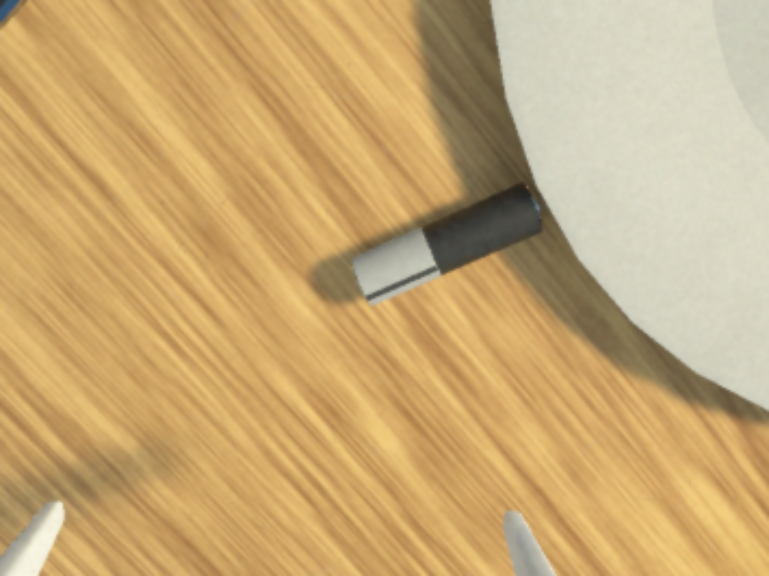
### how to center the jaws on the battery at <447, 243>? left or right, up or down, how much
right by 1.6 inches and up by 1.5 inches

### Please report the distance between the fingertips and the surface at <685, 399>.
5.4 inches

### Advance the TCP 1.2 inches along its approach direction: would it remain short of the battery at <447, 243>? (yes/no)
yes

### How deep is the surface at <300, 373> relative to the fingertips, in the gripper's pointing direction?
3.4 inches

